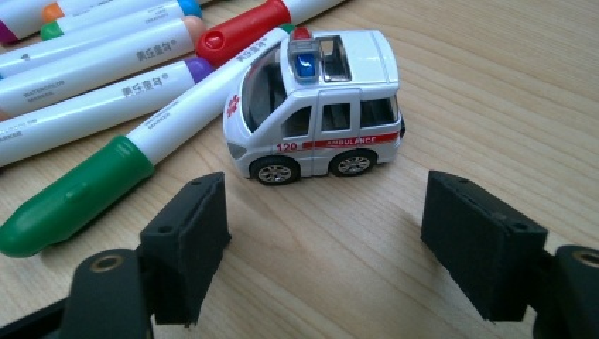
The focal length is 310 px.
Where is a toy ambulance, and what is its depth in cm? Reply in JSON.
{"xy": [318, 106], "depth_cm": 8.9}
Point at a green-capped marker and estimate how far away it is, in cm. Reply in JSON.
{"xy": [78, 194], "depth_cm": 9.8}
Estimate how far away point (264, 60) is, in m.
0.102
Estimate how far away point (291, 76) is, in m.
0.088
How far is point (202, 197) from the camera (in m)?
0.076
